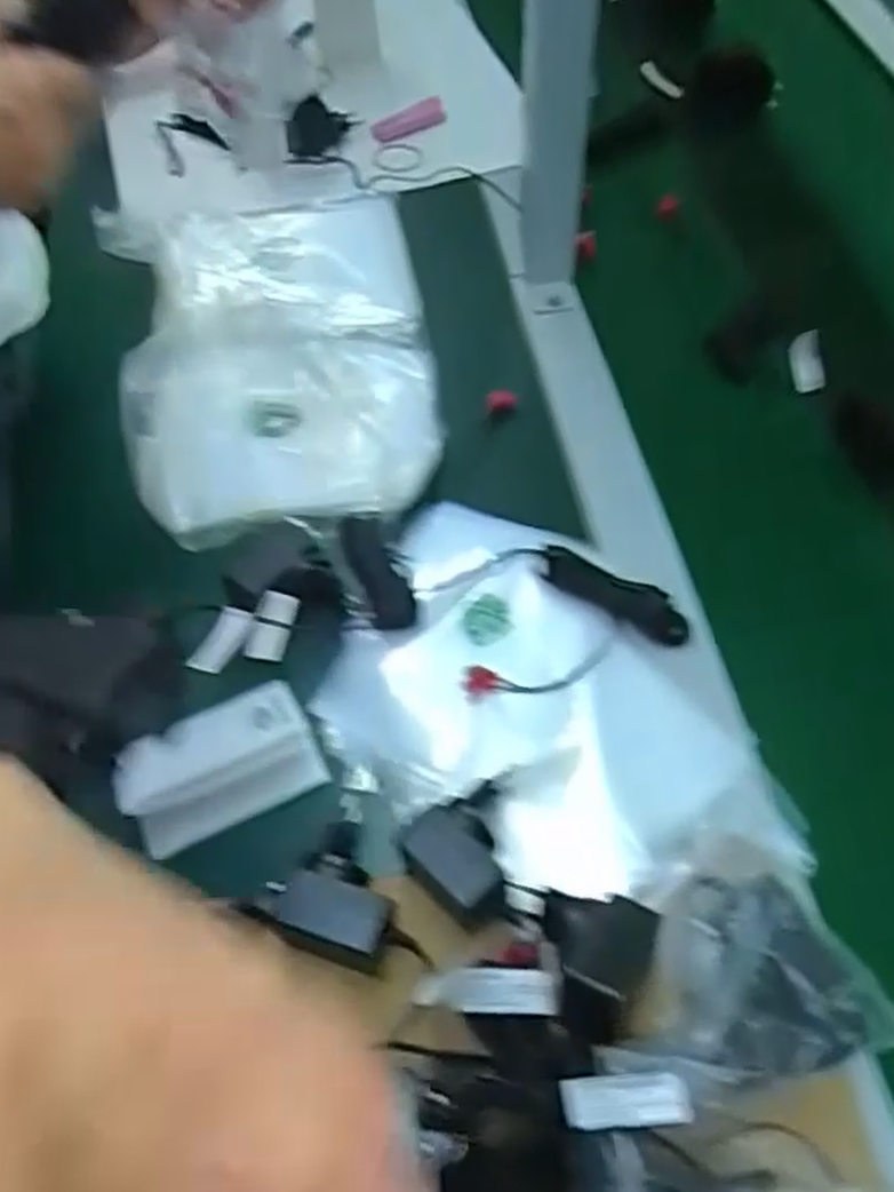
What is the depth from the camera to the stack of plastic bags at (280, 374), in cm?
70.1
